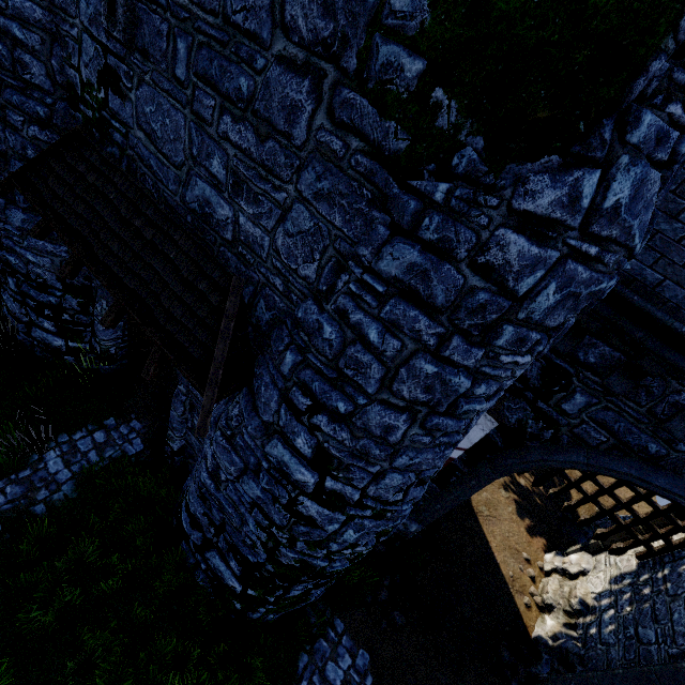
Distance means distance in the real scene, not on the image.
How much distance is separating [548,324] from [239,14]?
4400 mm

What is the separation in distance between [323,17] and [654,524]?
1245 cm

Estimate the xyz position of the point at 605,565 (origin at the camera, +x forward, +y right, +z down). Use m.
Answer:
(10.03, 7.70, 6.54)

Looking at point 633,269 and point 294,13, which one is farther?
point 633,269

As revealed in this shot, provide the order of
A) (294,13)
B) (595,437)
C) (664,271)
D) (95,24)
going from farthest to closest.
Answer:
(595,437) → (95,24) → (664,271) → (294,13)

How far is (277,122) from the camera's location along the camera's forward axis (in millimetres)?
3713

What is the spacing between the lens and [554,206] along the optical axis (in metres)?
2.61

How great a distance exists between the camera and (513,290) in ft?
9.62

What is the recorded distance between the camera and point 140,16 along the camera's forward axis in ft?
14.3

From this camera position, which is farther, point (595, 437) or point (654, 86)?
point (595, 437)

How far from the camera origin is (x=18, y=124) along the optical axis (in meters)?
6.27

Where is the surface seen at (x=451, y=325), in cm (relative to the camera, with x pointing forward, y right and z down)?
(328, 104, -16)

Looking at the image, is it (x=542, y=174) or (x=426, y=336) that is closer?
(x=542, y=174)

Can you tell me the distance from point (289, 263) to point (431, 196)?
1.99m

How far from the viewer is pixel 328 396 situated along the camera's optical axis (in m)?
4.14

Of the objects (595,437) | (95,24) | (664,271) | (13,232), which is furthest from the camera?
(13,232)

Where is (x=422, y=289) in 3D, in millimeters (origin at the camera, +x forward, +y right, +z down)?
(3271, 762, -506)

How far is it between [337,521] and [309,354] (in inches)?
98.4

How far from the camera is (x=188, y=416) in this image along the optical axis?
25.3ft

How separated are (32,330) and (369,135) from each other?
33.5 ft

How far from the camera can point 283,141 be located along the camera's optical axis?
3.76 meters

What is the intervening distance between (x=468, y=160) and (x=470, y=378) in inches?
79.3

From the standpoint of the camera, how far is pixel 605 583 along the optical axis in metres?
9.57
